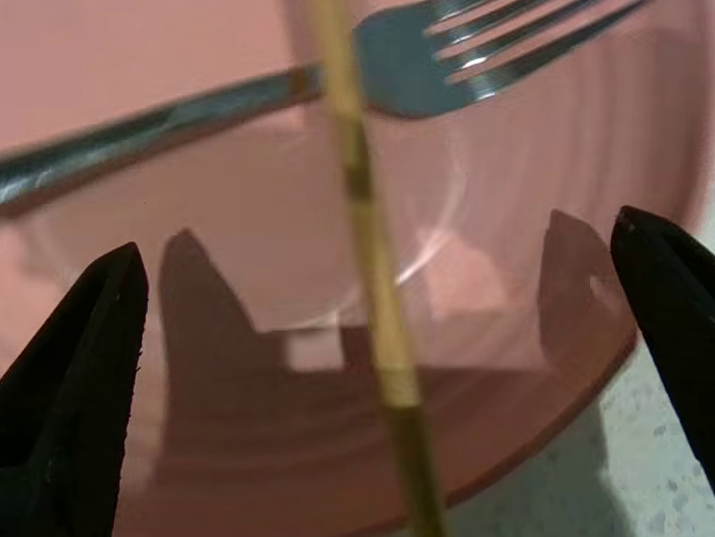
If I'm looking through this camera, how far away is the fork at (397, 75)?
=> About 14.9 cm.
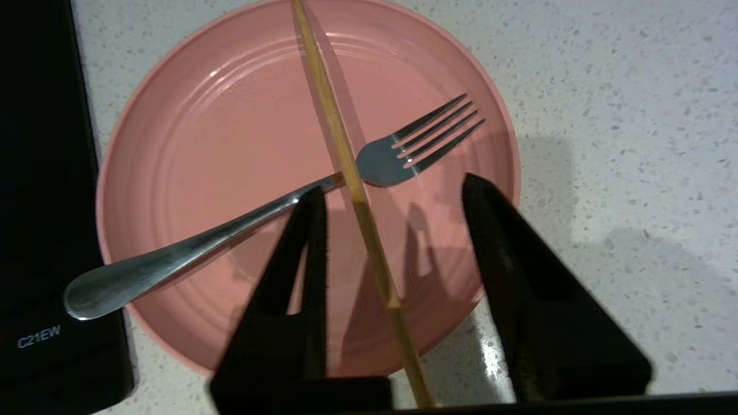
If I'm looking through this camera, how far away is the point at (361, 14)?
=> About 21.1 cm.
